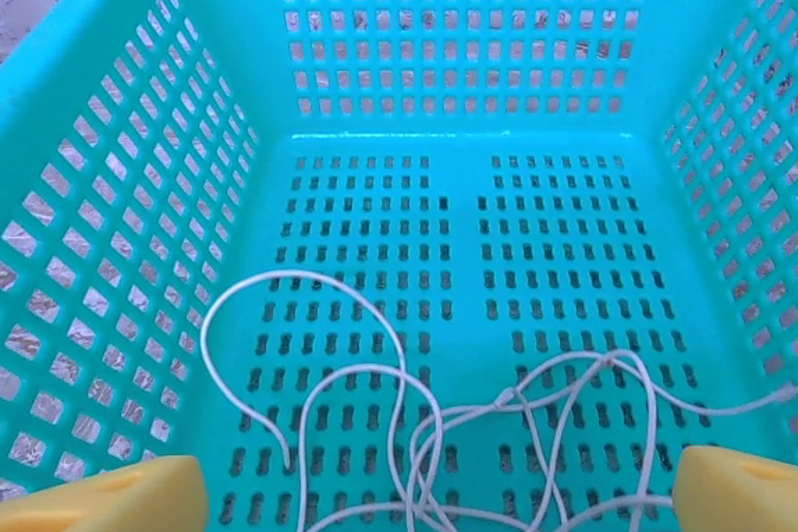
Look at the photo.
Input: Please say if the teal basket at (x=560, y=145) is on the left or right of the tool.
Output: right
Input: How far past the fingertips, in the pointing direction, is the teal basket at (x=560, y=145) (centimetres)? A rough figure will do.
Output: 23
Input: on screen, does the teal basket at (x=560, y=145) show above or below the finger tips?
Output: above
